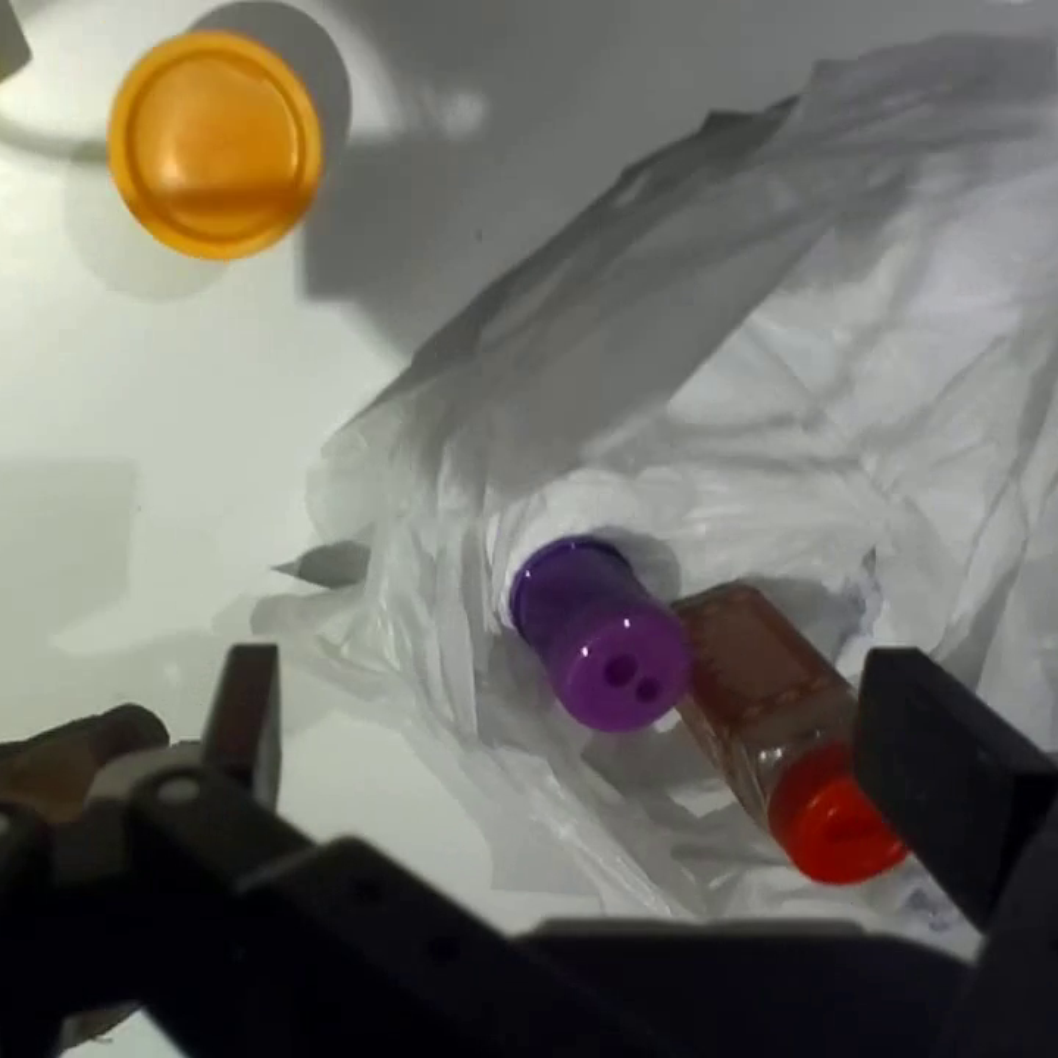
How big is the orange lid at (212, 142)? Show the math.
Real size ≈ 5.0 cm
Endpoints: (136, 66), (295, 225)
Size in the image = sqrt((295 - 136)^2 + (225 - 66)^2) = 225 px
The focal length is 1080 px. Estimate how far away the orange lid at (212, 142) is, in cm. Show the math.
Depth = focal length * real size / size in the image = 1080 * 5.0 / 225 = 24.0 cm
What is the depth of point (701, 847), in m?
0.353
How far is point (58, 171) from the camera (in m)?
0.302
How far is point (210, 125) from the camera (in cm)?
25.4
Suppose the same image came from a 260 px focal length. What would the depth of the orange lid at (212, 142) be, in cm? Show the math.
Depth = focal length * real size / size in the image = 260 * 5.0 / 225 = 5.8 cm
